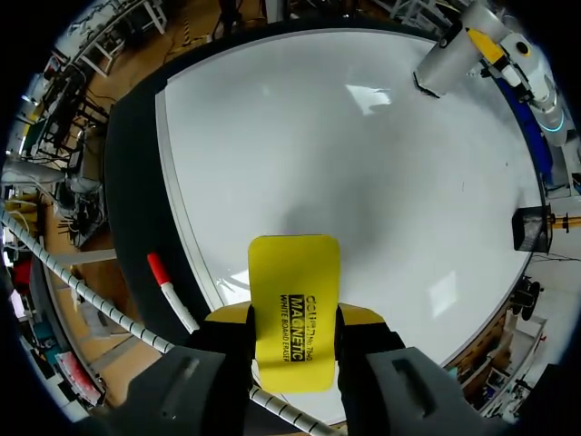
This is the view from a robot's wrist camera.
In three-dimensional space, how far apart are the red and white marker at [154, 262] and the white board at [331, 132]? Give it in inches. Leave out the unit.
9.4

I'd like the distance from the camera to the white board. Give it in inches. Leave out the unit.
7.1

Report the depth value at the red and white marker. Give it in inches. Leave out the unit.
6.6

